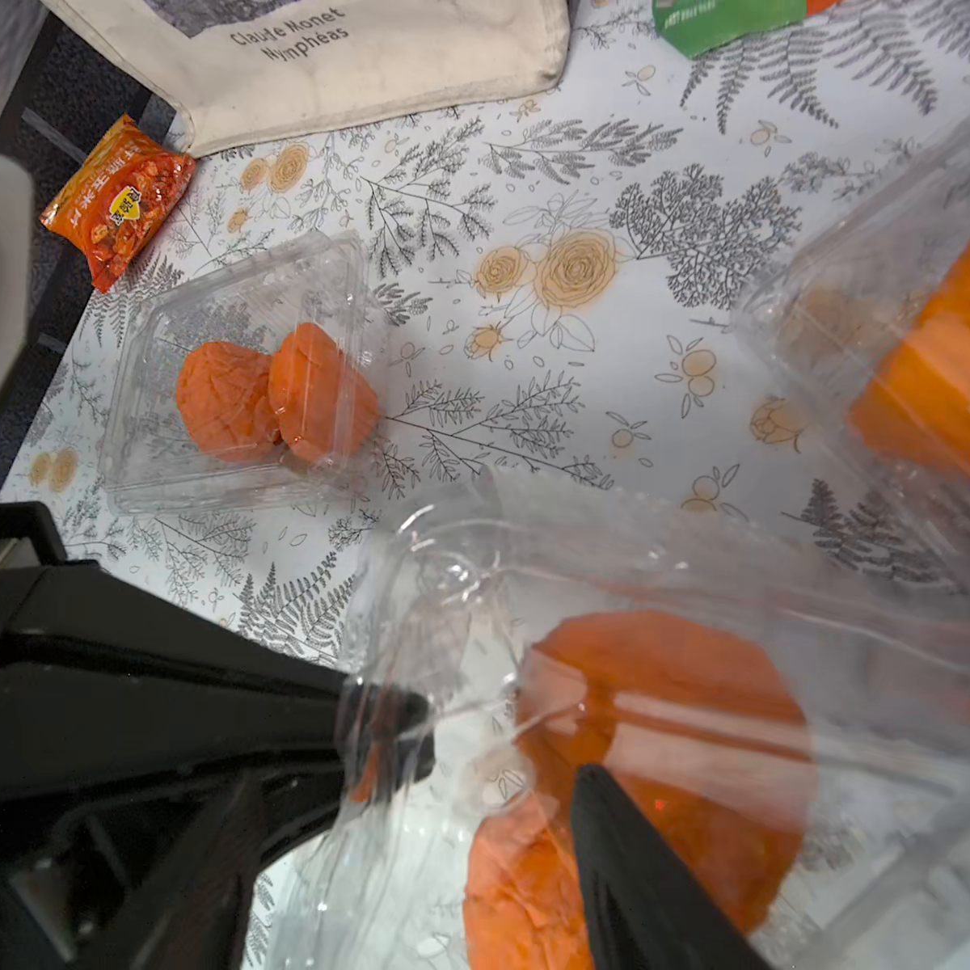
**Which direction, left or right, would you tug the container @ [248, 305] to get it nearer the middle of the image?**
right

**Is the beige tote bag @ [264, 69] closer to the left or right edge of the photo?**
left

